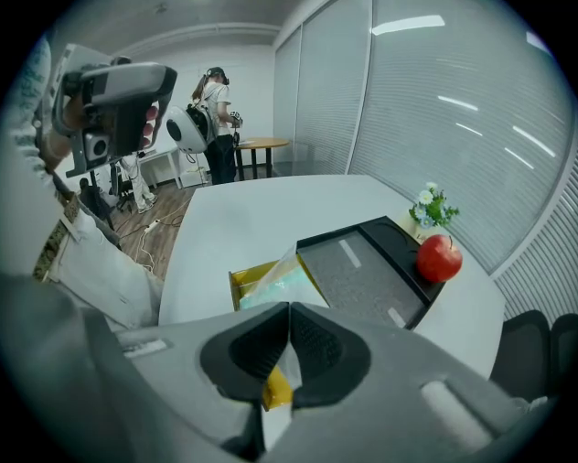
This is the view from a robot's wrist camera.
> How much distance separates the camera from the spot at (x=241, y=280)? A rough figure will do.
That's 0.23 m.
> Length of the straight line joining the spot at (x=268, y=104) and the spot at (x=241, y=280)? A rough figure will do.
That's roughly 3.05 m.
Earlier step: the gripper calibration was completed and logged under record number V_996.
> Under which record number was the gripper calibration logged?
V_996
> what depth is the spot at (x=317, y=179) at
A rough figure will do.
0.65 m, roughly.
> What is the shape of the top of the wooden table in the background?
Round
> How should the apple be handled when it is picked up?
Gently, to avoid bruising it
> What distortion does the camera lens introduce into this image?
Wide-angle fisheye distortion
